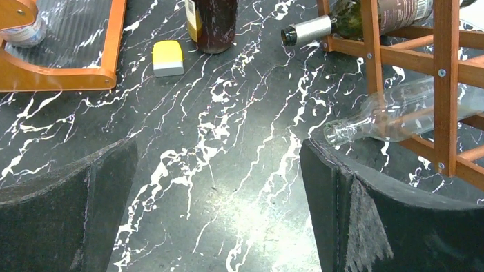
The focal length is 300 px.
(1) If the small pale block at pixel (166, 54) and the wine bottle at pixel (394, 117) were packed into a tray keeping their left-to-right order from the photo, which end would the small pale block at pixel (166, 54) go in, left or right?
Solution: Left
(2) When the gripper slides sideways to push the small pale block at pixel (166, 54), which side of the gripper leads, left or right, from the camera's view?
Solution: Left
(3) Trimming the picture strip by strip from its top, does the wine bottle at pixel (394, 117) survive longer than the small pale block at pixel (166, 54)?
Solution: Yes
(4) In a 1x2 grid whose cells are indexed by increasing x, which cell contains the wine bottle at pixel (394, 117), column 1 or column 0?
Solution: Column 1
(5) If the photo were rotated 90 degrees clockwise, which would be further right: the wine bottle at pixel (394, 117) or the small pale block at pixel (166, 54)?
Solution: The small pale block
